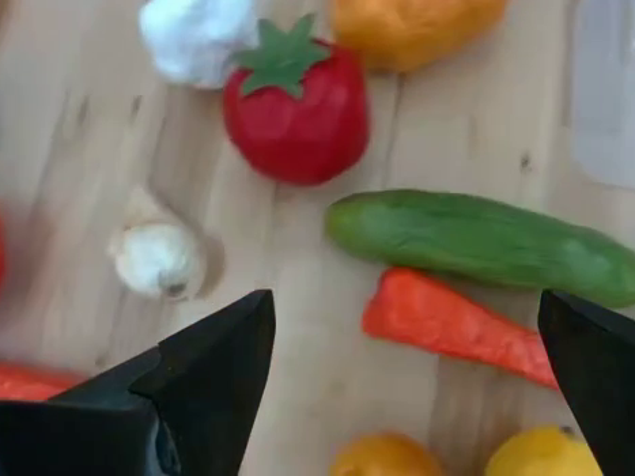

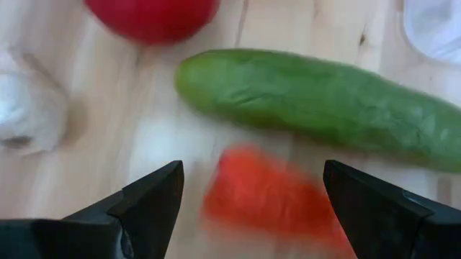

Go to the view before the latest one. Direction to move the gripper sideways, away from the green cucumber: left.
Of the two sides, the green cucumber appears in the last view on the right.
